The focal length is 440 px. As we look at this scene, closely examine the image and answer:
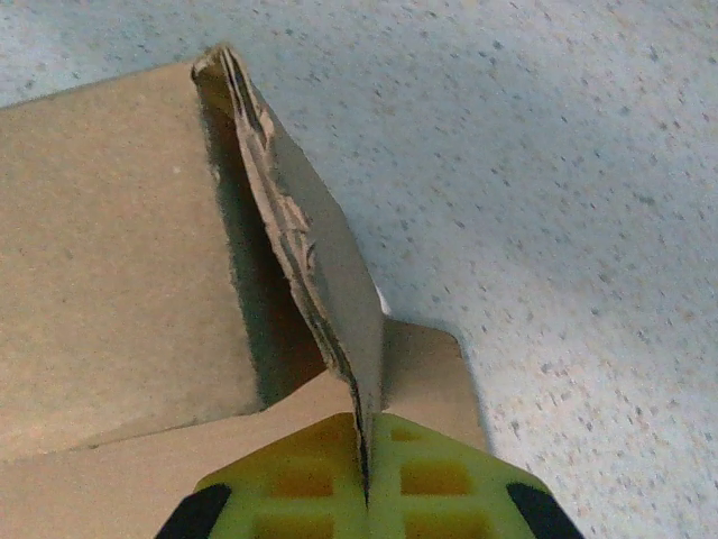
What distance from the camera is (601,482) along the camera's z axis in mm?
207

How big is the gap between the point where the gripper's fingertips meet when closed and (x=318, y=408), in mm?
137

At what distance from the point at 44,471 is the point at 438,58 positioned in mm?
300

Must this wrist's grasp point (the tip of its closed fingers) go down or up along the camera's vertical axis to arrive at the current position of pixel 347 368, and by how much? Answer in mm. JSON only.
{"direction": "up", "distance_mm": 20}

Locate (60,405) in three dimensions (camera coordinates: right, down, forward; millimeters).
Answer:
(-41, 18, 59)

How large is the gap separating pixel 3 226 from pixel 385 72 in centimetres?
20.5

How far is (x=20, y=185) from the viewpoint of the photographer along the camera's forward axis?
61 mm

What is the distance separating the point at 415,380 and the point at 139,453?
5.94 inches

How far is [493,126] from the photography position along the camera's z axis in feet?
0.732

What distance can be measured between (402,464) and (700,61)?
0.853ft

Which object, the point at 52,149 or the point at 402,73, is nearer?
the point at 52,149

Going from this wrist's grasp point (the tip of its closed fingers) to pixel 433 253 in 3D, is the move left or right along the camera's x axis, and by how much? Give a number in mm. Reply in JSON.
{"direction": "right", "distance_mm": 35}

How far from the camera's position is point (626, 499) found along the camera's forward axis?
0.206 metres

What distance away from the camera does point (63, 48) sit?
24.3 cm

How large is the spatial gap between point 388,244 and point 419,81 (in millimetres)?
87

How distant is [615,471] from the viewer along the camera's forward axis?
0.680 ft

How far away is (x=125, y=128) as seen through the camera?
60 mm

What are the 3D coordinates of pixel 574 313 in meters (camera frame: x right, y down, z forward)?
(0.105, 0.019, 0.214)

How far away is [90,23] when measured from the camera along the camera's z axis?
0.243m

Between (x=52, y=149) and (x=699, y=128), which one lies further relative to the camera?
(x=699, y=128)

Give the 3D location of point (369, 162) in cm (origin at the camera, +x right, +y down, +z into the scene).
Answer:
(0.5, -5.7, 22.6)

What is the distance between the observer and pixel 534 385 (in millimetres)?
213

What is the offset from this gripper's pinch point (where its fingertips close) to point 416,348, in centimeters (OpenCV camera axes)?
(2.6, 0.2, 12.2)

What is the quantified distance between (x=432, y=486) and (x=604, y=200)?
195mm

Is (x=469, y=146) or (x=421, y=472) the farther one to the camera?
(x=469, y=146)
